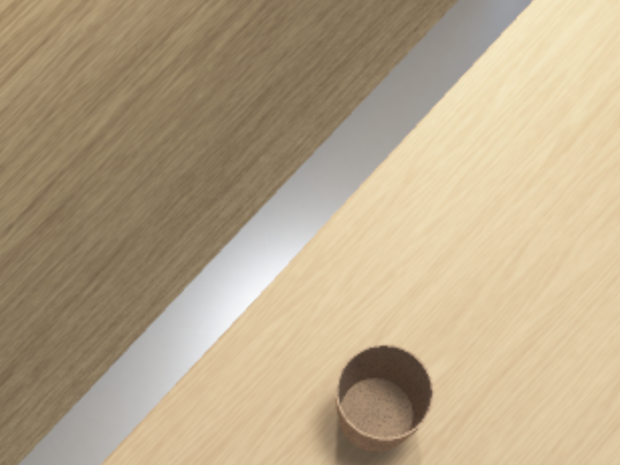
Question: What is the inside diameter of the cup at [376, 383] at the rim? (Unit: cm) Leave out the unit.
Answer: 7

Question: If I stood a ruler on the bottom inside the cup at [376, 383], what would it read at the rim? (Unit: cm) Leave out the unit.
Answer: 9

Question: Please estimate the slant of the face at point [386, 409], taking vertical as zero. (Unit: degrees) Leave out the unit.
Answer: 90

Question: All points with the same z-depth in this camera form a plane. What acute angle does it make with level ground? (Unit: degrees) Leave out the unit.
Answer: 19

